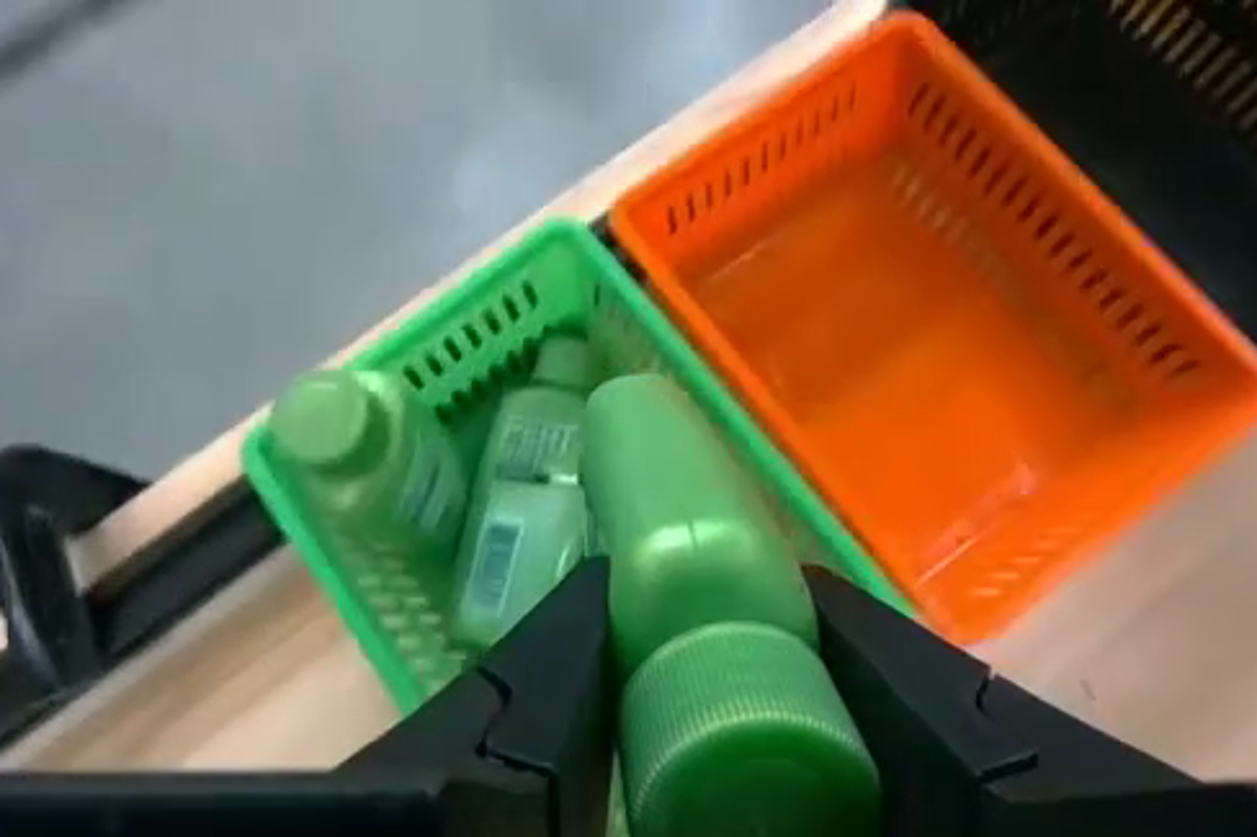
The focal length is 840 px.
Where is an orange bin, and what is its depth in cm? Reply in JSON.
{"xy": [995, 374], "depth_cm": 27.4}
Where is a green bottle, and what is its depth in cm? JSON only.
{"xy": [359, 433], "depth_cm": 17.8}
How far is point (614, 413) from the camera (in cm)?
13.0
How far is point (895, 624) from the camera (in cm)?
8.6
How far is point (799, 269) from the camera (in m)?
0.285
